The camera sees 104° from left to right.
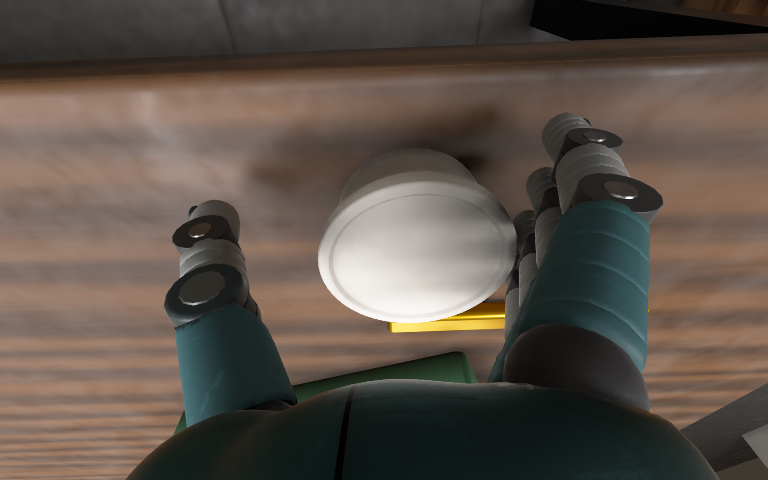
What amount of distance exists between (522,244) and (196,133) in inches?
6.35

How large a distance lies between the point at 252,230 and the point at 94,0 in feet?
3.041

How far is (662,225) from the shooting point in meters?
0.191

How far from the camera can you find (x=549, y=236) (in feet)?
0.329

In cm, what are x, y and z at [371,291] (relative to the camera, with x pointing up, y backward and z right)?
(-2.7, -15.9, -0.7)

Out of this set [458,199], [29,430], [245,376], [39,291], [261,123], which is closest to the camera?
[245,376]

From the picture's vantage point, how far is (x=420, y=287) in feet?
0.519

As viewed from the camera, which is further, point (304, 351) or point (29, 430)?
point (29, 430)

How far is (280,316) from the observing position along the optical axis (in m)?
0.245

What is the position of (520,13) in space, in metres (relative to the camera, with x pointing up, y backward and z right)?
(0.535, -0.718, 0.323)

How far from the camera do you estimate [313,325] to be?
0.255 meters

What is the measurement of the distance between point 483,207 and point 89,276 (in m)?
0.261

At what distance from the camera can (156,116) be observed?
5.51 inches

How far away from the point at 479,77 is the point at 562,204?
0.253ft

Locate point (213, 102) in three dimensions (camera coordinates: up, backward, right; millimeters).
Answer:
(62, -136, -77)

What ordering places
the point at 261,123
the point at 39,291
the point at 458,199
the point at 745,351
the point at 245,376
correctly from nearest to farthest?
the point at 245,376 → the point at 458,199 → the point at 261,123 → the point at 39,291 → the point at 745,351

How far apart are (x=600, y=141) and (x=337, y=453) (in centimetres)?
11.0

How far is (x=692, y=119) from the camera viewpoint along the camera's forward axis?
14.7 centimetres

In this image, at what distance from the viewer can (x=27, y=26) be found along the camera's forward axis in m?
0.712

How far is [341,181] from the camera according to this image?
0.165m

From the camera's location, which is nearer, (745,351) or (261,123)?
(261,123)

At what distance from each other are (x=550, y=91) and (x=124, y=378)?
1.425ft

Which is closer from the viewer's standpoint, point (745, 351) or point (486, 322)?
point (486, 322)
